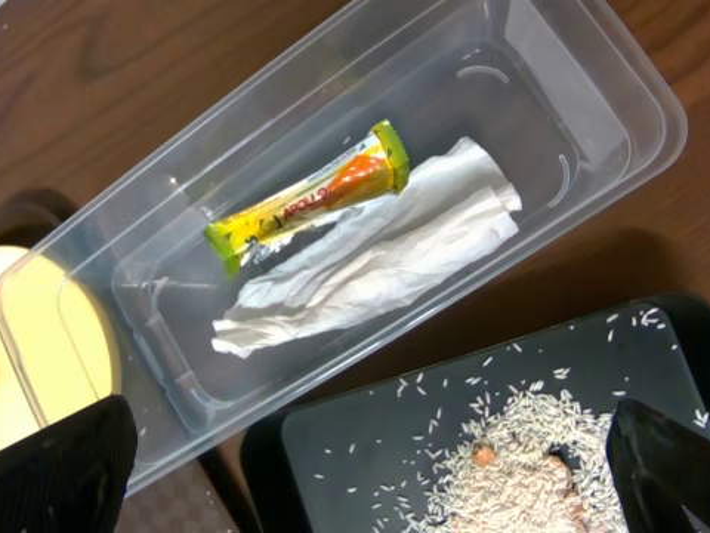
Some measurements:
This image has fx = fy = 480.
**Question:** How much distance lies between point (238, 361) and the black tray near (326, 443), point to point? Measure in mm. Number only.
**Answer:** 80

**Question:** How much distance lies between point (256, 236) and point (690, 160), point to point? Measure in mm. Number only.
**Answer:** 259

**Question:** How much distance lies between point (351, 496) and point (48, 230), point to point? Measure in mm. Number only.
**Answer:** 300

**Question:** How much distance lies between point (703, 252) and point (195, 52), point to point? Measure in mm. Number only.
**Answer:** 355

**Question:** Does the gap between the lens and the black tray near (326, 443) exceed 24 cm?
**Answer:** Yep.

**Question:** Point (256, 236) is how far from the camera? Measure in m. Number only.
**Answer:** 0.299

